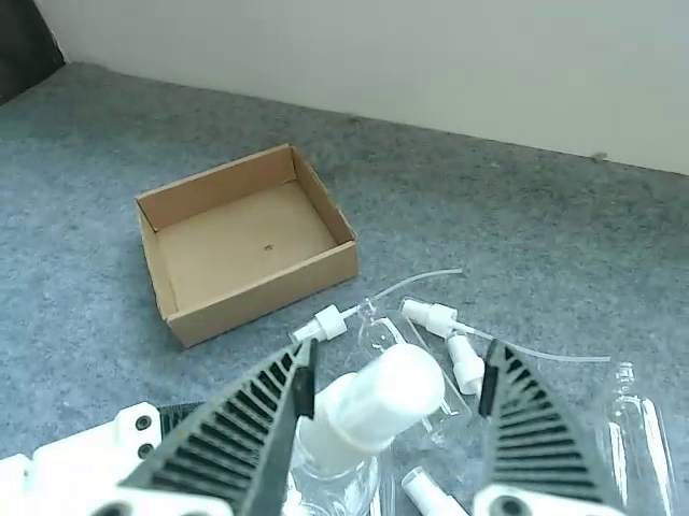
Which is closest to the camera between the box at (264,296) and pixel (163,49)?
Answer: the box at (264,296)
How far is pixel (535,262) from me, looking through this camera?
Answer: 40.5 centimetres
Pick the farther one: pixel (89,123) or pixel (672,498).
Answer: pixel (89,123)
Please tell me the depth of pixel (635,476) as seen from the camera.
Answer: 29.5 centimetres
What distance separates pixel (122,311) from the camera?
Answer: 40.8 centimetres
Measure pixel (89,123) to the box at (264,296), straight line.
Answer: 39.3 centimetres
